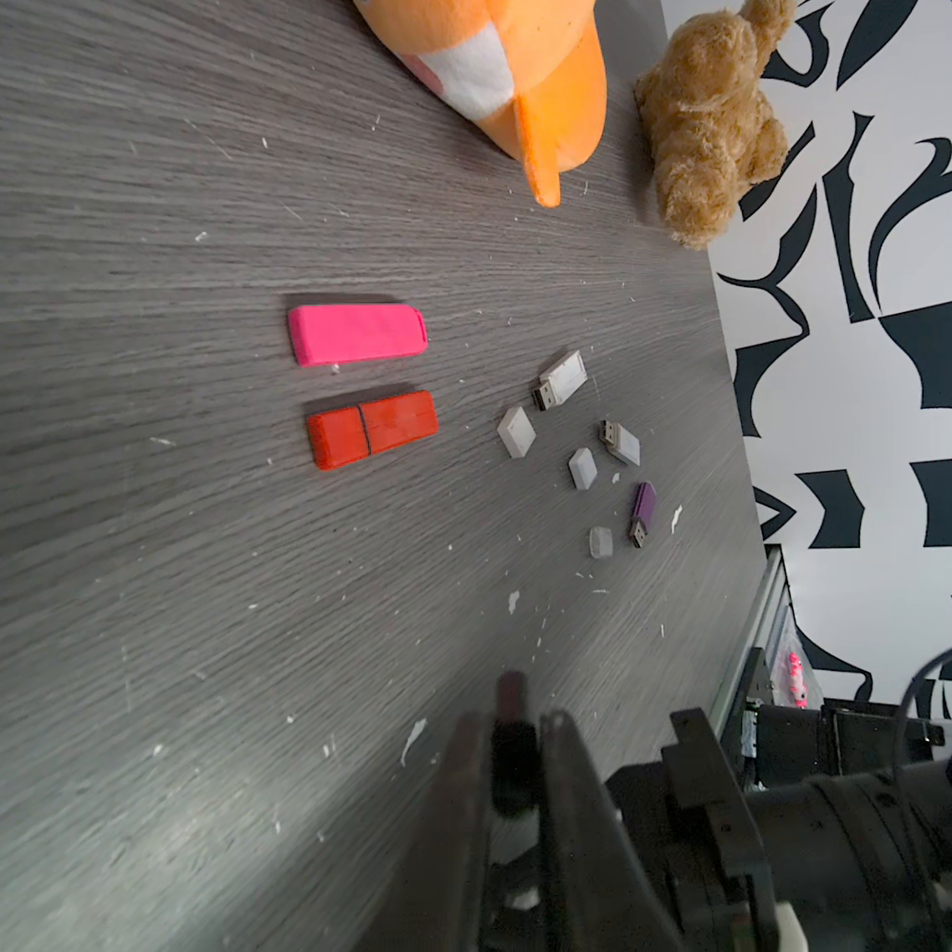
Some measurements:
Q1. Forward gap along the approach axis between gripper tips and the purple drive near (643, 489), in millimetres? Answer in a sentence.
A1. Only counting the approach direction, the purple drive near (643, 489) is forward of the fingertip plane by 275 millimetres.

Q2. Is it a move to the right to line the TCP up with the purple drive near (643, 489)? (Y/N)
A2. Y

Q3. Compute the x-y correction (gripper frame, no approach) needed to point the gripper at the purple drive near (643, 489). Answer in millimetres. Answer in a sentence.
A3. In the end effector's frame, pointing the fingers straight at the purple drive near (643, 489) calls for a shift of 98 millimetres right and 126 millimetres down.

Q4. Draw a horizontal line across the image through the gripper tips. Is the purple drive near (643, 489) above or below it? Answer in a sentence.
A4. The purple drive near (643, 489) appears above the gripper tips in the image.

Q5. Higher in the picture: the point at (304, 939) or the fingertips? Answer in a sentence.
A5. The fingertips are higher in the picture.

